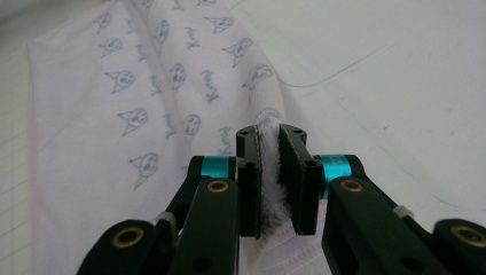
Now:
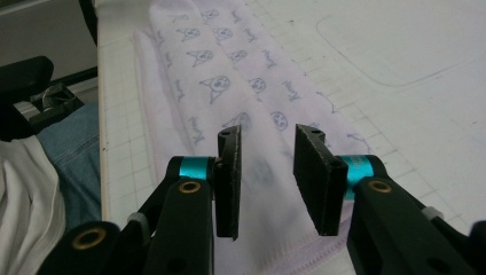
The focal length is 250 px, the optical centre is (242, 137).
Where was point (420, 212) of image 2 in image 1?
on the gripper
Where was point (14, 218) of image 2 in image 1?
out of view
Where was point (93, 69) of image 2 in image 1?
hidden
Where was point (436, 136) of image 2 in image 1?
[342, 150]
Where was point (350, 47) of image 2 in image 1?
[261, 39]
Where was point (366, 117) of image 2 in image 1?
hidden
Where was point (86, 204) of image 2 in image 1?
hidden
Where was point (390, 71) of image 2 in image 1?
[302, 67]
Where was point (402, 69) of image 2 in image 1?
[316, 62]
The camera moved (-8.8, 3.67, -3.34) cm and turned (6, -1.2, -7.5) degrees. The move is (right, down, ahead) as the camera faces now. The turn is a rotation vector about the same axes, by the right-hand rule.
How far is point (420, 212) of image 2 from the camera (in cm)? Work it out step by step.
Match in image 1: it moves with the camera, so can't triangulate
Depth ≈ 5.8 cm
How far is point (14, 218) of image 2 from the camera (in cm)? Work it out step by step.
Match in image 1: out of view, so can't triangulate
Depth ≈ 28.5 cm
